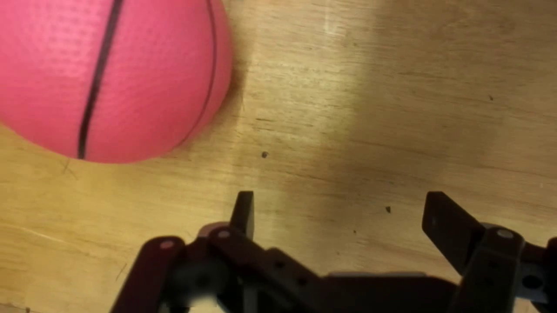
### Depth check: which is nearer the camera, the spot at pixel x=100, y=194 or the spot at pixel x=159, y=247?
The spot at pixel x=159, y=247.

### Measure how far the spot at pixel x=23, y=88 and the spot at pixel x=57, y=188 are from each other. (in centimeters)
14.7 centimetres.

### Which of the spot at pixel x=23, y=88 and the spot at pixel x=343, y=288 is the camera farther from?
The spot at pixel x=23, y=88.

